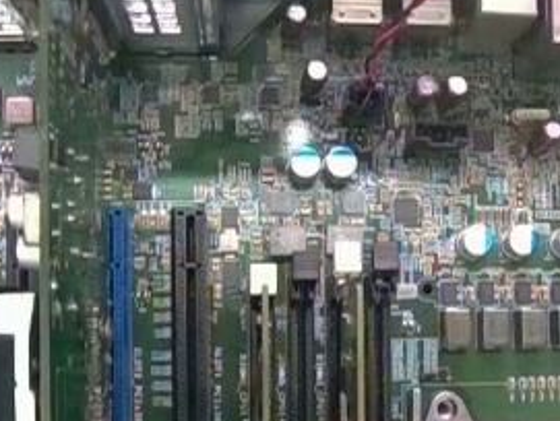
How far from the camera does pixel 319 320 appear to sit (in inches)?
8.37

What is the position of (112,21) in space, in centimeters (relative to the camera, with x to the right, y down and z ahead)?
(-3.9, -4.4, 20.4)

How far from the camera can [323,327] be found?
213mm

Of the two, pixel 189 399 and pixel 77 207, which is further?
pixel 189 399

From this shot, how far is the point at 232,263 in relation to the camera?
217 millimetres

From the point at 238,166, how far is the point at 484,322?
7.7 centimetres

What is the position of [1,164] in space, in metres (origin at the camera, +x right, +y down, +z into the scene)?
(-0.072, -0.011, 0.220)

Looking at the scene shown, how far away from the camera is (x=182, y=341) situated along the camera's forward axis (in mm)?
212

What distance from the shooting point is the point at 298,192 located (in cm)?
22.2

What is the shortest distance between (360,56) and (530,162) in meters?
0.055

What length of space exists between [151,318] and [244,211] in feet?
0.123

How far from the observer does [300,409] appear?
21.1cm

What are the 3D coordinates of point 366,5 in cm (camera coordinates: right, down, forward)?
(2.2, -5.1, 21.5)

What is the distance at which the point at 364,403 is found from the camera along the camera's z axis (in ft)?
0.693

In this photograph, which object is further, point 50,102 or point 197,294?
point 197,294

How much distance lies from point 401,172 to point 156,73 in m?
0.071

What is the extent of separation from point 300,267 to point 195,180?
4.1 centimetres

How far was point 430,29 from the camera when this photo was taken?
0.714 ft

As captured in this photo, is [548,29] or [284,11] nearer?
[548,29]

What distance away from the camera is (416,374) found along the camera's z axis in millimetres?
215

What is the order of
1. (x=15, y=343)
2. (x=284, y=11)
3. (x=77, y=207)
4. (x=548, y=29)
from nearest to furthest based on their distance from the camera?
(x=15, y=343) < (x=77, y=207) < (x=548, y=29) < (x=284, y=11)

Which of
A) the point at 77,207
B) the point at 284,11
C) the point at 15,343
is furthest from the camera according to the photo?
the point at 284,11
